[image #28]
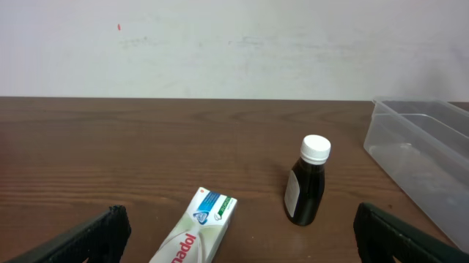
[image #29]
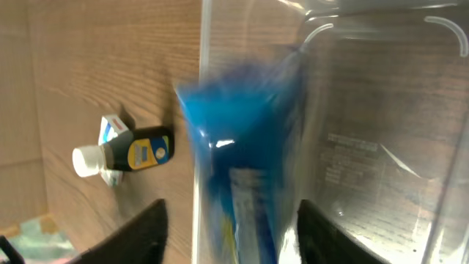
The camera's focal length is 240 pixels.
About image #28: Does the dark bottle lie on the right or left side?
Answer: right
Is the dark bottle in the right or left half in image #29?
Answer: left
